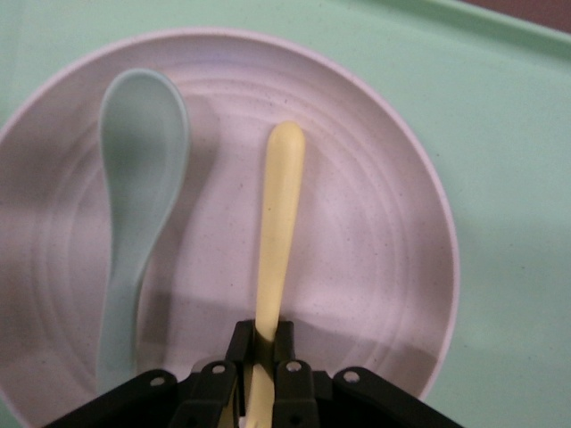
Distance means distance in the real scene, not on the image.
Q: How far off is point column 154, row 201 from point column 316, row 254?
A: The distance is about 74 mm.
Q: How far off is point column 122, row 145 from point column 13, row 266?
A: The distance is about 72 mm.
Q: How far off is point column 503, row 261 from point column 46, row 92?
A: The distance is about 208 mm.
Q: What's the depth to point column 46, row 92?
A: About 129 mm from the camera.
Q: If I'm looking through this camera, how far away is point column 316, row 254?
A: 160 mm from the camera.
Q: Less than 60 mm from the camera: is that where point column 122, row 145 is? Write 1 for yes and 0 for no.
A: 0
